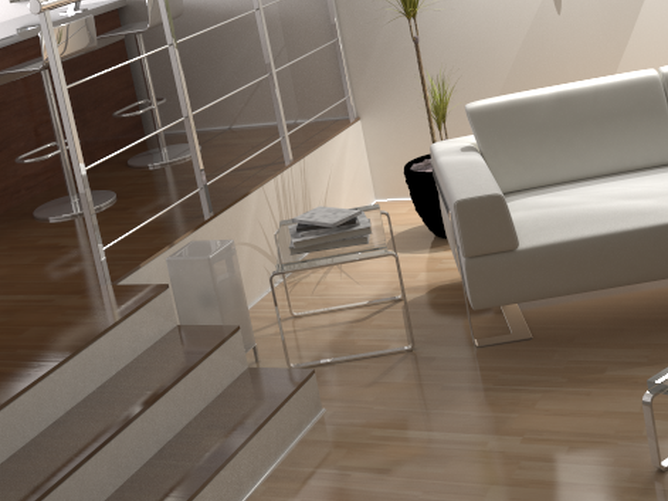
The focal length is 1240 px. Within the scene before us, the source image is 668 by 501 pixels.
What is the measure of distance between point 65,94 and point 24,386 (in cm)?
111

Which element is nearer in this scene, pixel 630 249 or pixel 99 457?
pixel 99 457

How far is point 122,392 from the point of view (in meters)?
3.86

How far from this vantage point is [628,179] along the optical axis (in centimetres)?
469

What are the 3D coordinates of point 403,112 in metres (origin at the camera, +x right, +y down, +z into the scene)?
(0.35, -0.69, 6.25)

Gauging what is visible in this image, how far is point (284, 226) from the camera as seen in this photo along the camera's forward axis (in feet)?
16.1

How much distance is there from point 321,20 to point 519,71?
3.40 feet

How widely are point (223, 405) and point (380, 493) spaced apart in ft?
2.08

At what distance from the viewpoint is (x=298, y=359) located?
467 centimetres

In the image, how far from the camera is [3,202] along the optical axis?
19.0ft

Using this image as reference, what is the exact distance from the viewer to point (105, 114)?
6521 millimetres

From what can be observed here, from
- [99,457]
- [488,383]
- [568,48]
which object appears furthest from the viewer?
[568,48]

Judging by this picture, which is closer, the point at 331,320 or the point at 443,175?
the point at 443,175

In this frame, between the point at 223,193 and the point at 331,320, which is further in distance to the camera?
the point at 223,193

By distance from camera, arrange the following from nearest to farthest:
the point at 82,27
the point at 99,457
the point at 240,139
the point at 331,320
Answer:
the point at 99,457 < the point at 331,320 < the point at 82,27 < the point at 240,139

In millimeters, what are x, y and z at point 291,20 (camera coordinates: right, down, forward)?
(-214, -1178, 6318)

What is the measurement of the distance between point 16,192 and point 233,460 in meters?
2.64

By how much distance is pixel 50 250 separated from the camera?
499 centimetres

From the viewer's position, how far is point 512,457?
12.2 ft

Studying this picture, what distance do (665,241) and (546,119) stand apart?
76 cm

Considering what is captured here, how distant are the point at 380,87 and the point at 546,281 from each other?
87.5 inches

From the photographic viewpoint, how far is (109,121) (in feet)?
21.5

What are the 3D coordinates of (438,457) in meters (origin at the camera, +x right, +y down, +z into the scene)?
(0.30, 0.60, 3.80)
